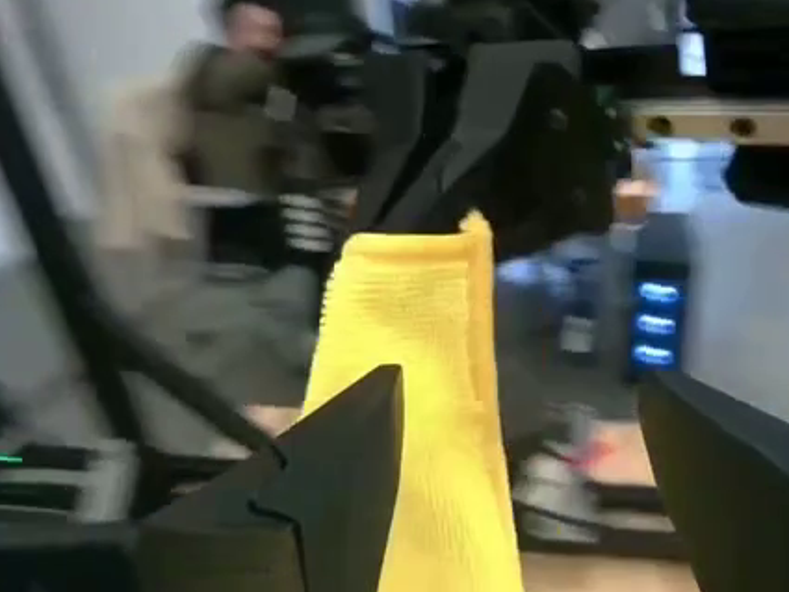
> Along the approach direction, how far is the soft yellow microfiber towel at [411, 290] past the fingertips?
3.1 centimeters.
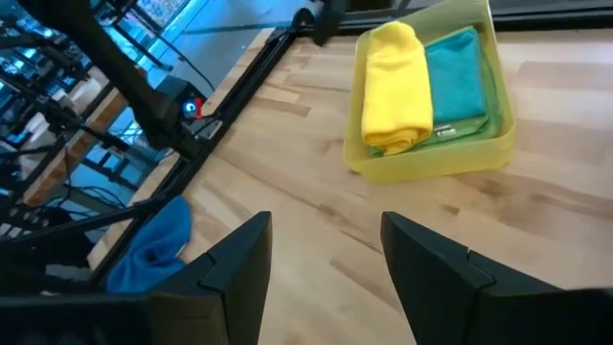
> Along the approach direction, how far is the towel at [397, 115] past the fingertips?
29.2 centimeters.
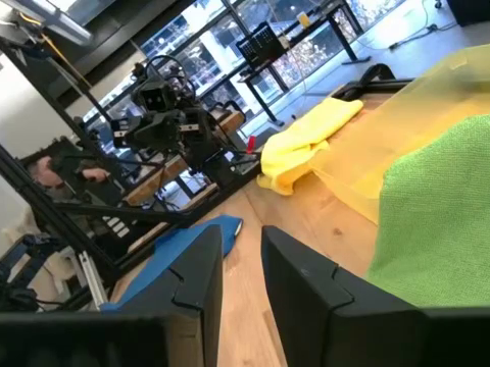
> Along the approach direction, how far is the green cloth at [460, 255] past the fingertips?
13.9 centimeters.
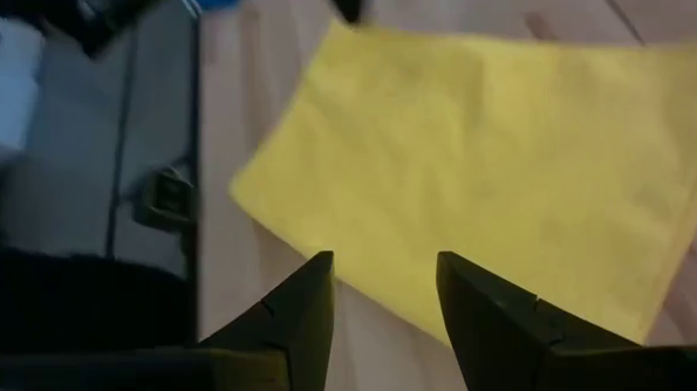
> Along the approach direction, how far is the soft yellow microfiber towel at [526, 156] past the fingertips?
12.9 centimeters.
